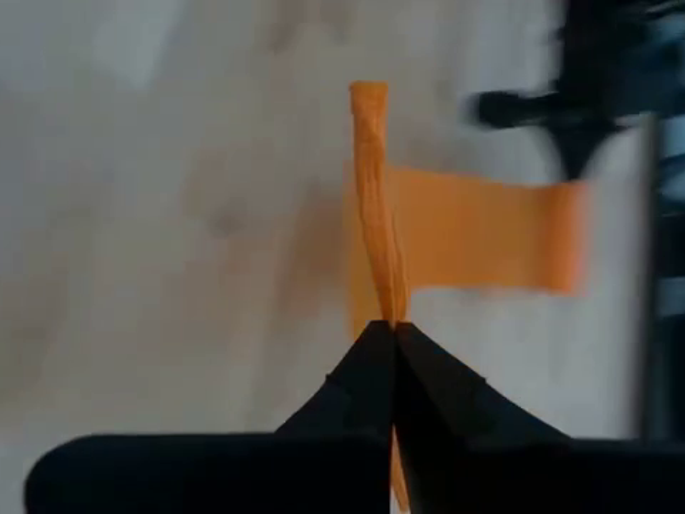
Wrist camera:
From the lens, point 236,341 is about 32.7 cm away.
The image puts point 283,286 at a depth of 35.1 cm.
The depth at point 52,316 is 27.6 cm.
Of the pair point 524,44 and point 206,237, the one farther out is point 524,44.
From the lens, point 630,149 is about 62.8 cm away.
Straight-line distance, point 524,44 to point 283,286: 42.4 cm.
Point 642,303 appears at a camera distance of 58.2 cm.
